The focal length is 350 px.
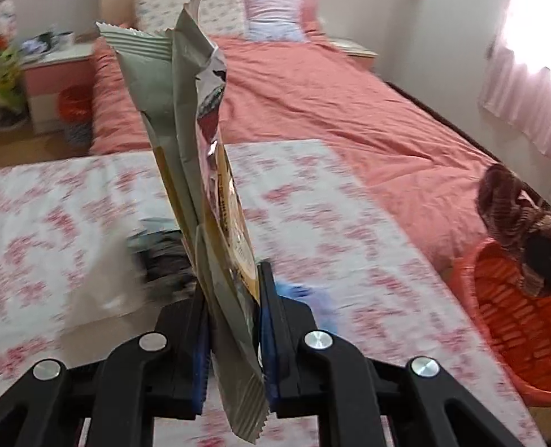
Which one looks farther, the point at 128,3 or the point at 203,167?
the point at 128,3

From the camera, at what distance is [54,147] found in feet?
5.40

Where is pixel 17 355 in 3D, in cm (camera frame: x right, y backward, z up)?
(-20.9, -21.7, -11.8)

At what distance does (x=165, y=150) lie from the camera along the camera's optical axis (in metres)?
0.08

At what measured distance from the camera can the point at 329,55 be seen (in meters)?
1.96

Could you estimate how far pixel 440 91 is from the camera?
8.792 feet

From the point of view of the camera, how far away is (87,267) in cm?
30.3

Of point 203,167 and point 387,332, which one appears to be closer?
point 203,167

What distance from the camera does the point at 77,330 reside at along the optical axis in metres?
0.22

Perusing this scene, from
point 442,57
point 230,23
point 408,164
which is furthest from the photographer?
point 442,57

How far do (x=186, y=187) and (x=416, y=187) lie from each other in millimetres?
1008

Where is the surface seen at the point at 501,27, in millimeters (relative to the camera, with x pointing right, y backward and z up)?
(1767, -1905, 1390)

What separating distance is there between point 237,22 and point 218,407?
2.12m

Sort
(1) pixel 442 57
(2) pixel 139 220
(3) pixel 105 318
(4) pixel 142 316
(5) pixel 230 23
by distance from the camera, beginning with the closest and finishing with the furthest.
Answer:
(3) pixel 105 318, (4) pixel 142 316, (2) pixel 139 220, (5) pixel 230 23, (1) pixel 442 57

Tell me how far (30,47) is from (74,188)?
1.76 metres

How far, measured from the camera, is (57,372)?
60mm

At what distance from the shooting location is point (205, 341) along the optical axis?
8.4 cm

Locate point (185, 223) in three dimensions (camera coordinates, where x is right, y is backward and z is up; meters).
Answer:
(-0.022, -0.085, 0.000)

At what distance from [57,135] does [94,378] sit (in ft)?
7.05

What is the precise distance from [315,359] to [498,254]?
533mm

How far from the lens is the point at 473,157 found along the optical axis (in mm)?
1246

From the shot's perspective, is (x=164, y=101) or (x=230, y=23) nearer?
(x=164, y=101)

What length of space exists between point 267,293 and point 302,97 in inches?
56.20
